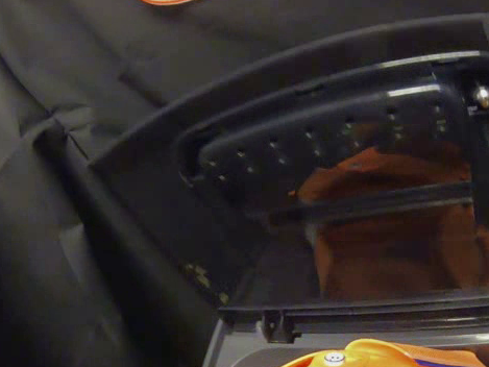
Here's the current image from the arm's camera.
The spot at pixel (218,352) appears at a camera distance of 30 cm.
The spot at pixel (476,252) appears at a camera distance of 17 cm.
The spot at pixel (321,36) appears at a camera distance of 44 cm.
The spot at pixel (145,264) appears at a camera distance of 74 cm.
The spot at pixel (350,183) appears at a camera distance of 17 cm.
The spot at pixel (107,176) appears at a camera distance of 26 cm.
